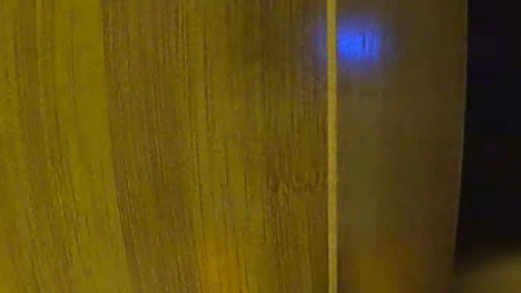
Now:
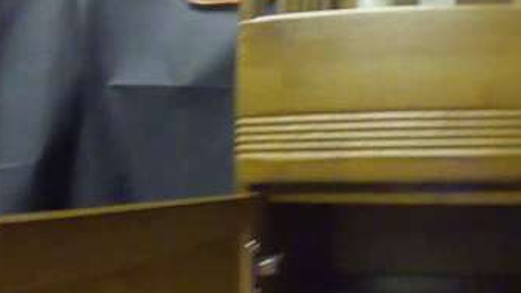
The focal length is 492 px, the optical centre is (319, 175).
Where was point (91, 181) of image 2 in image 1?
out of view
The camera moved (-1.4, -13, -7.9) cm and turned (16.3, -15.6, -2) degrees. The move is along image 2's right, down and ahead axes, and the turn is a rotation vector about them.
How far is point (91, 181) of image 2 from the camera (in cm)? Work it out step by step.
Same point in image 1: out of view, so can't triangulate
Depth ≈ 67.7 cm
